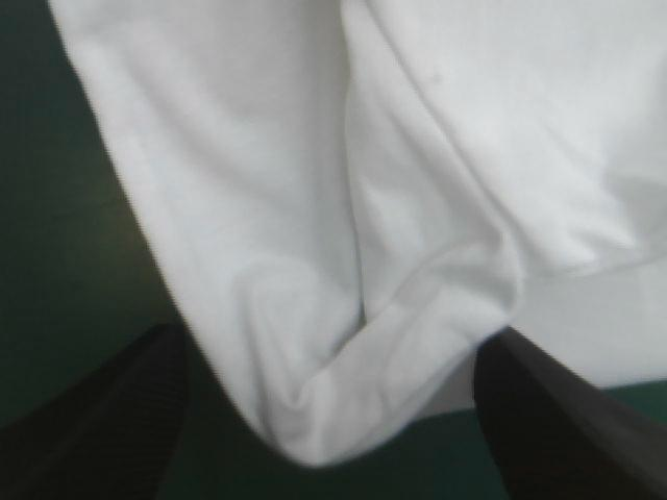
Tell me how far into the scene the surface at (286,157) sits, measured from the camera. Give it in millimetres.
121

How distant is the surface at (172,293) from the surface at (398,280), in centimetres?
5.5

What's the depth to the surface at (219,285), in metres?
0.127

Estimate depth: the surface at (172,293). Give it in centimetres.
12.6

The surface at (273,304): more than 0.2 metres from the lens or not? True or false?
false

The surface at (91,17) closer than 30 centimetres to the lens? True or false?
true

